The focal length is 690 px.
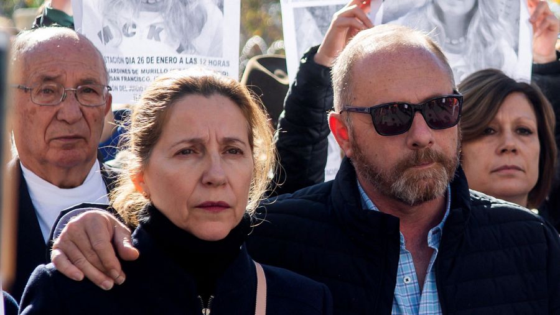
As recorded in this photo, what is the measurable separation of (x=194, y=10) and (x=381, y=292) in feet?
6.35

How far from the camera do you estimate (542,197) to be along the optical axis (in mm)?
3834

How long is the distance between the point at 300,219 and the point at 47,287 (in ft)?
3.49

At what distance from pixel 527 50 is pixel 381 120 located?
1.59 meters

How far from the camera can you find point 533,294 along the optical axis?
8.16ft

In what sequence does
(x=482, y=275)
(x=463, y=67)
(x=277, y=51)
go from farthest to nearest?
(x=277, y=51)
(x=463, y=67)
(x=482, y=275)

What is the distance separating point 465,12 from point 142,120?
2.18 metres

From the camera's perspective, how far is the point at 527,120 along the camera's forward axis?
146 inches

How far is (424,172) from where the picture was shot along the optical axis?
2.52 meters

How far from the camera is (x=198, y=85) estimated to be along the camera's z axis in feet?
7.47

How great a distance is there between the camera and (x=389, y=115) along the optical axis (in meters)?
2.53

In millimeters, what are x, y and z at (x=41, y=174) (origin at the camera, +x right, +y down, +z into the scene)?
(-1027, 72, 2947)

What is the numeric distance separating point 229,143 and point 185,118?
0.53 ft

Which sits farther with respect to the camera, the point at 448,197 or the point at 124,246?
the point at 448,197

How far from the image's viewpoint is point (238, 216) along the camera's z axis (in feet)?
7.13

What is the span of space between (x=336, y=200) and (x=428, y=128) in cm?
45

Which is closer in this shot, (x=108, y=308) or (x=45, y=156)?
(x=108, y=308)

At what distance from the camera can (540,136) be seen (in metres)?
3.81

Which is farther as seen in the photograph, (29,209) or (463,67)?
(463,67)

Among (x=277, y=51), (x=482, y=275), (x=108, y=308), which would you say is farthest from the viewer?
(x=277, y=51)

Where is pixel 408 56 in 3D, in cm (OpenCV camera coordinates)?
(50, -39, 264)

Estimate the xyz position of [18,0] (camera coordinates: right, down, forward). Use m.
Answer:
(-6.83, -4.11, 17.89)

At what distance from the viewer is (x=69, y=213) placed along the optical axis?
7.53 ft
